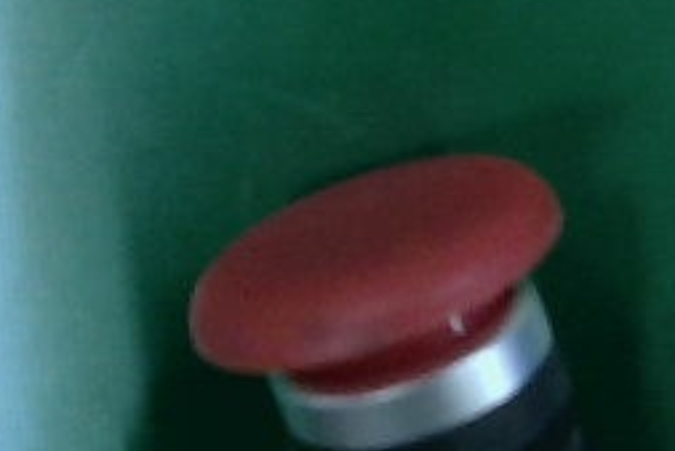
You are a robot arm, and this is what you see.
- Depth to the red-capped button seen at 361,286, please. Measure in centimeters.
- The camera is 12.6 cm from the red-capped button seen at 361,286.
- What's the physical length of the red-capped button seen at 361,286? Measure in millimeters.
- 42 mm end to end.
